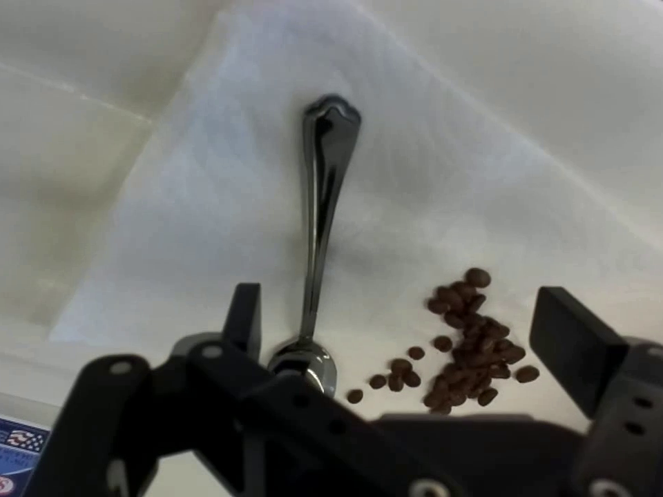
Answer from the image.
Query: Depth estimate for the sheet seen at 420,179, please. Measure in millimeters.
Result: 186
Query: Depth estimate for pixel 292,408, please. Measure in millimeters.
Result: 88
Query: Depth estimate for pixel 501,259, please. Measure in millimeters.
Result: 214
Query: Depth estimate for the spoon seen at 323,192, please. Measure in millimeters.
Result: 184
Query: Depth estimate for pixel 14,366, please. Measure in millimeters.
Result: 235
Query: Depth estimate for pixel 47,87, please. Measure in millimeters.
Result: 156
Query: between pixel 373,344 and pixel 481,466 which is further from camera
Result: pixel 373,344
Query: For this image, determine the depth of pixel 286,297. Measure in millimeters.
Result: 218
